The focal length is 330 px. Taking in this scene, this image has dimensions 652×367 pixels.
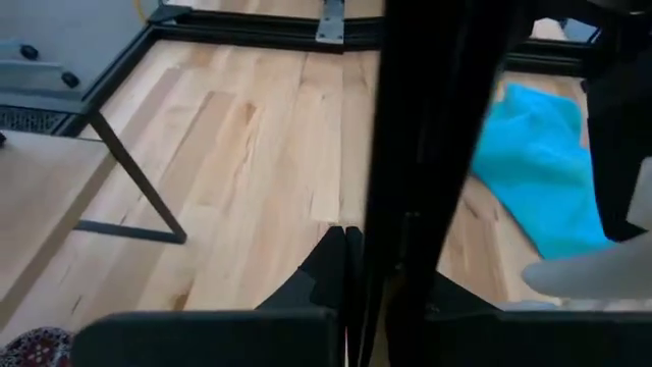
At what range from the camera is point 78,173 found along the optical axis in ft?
0.720

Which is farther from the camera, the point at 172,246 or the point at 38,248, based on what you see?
the point at 172,246

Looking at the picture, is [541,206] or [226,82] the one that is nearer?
[541,206]

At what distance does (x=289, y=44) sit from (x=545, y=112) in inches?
16.14

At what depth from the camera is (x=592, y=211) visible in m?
0.363

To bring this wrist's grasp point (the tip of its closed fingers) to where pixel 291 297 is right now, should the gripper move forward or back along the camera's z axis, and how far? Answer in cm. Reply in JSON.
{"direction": "back", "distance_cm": 4.8}

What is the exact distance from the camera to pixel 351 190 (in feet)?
1.320

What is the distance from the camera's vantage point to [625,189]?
10.4cm

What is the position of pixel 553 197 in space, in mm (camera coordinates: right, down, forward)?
(255, 12, 371)

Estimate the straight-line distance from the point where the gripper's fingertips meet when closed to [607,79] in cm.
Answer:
11.9

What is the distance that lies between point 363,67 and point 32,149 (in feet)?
1.488

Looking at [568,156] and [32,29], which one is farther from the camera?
[32,29]

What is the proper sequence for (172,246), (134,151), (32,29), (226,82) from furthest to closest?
(32,29)
(226,82)
(134,151)
(172,246)

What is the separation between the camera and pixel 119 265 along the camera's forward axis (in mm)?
341

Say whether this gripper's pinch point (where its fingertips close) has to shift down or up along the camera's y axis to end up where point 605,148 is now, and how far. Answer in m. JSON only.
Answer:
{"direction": "up", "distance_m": 0.033}

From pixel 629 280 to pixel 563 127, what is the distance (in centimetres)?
38.5

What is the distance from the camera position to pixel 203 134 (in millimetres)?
457

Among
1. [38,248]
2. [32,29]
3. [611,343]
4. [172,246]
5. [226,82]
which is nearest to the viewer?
[611,343]

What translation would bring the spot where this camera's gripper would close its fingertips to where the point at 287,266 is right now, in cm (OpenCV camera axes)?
(-5.3, 6.4, 23.3)

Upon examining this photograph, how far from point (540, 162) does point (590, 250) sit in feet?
0.346

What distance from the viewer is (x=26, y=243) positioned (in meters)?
0.189

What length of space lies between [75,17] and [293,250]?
110.42 inches

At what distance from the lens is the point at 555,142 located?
38.9 centimetres

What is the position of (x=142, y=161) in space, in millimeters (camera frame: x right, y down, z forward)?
(-243, -32, 426)

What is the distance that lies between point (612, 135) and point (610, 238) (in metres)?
0.040

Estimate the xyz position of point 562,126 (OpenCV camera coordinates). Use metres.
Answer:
(0.291, -0.074, 0.406)

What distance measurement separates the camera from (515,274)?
0.338 meters
